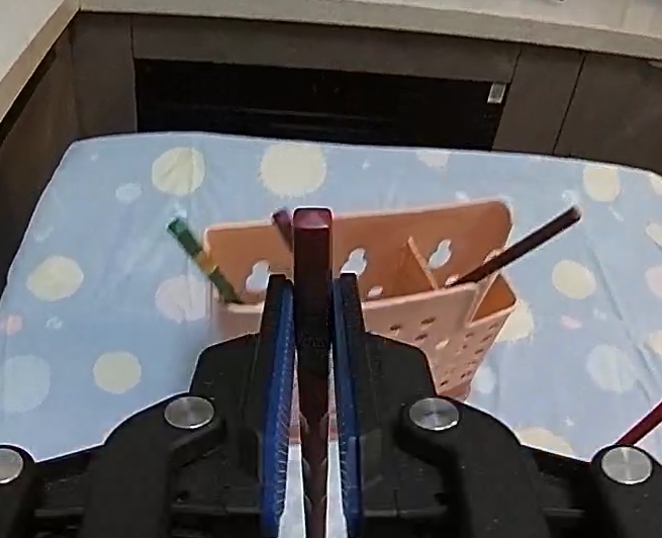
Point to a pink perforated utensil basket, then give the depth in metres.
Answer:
(453, 293), 0.323 metres

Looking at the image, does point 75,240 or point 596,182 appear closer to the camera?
point 75,240

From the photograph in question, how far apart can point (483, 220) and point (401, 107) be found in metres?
0.61

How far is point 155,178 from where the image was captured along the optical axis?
22.10 inches

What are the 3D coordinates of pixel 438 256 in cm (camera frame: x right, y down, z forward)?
(6.9, -0.7, 40.2)

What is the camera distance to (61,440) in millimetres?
371

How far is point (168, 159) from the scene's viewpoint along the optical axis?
57.2 cm

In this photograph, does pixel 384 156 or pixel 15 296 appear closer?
pixel 15 296

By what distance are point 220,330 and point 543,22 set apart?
761mm

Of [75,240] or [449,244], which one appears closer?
[449,244]

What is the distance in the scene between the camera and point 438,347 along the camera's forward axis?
36.6 cm

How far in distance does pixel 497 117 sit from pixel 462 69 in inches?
4.72

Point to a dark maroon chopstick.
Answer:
(313, 445)

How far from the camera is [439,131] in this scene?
992 mm

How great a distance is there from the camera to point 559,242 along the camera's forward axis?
0.58 meters

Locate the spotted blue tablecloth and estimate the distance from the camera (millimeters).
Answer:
(109,283), 470 millimeters

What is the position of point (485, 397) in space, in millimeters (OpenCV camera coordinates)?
(113, 99, 447)

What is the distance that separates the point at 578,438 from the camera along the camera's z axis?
0.43m

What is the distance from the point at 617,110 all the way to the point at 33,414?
0.99 m

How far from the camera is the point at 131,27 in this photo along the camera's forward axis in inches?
31.99
